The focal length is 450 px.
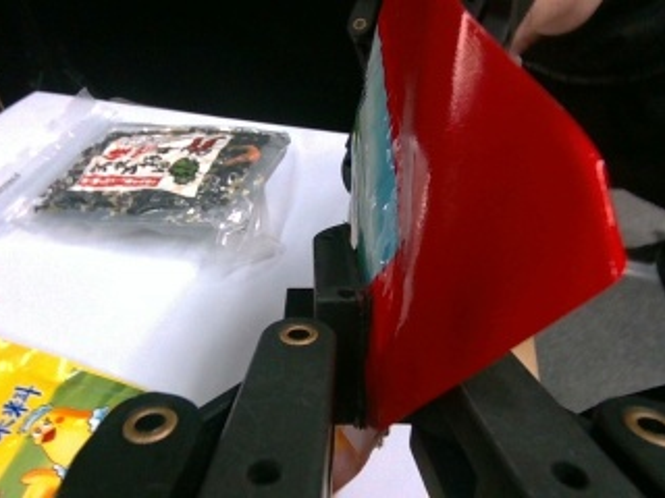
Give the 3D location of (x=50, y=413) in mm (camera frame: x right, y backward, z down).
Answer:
(-151, -233, 89)

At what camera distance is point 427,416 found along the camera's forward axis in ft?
0.24

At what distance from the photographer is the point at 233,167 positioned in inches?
14.89

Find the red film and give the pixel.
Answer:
[485,208]

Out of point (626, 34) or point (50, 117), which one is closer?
point (626, 34)

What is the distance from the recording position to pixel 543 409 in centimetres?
6.2

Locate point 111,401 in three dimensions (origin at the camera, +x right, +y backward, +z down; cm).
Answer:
(-12.3, -24.4, 8.5)

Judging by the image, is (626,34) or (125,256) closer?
(626,34)

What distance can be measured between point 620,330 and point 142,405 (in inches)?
53.64

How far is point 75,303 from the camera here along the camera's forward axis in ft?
1.02

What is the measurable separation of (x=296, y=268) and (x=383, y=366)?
278 millimetres

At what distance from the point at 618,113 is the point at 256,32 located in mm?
670

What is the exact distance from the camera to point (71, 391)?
0.808 feet

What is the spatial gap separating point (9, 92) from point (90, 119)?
41.04 inches

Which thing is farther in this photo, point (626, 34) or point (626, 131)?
point (626, 131)

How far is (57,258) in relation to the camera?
0.34 metres

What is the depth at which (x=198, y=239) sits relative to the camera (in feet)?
1.20

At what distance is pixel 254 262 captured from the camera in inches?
13.85
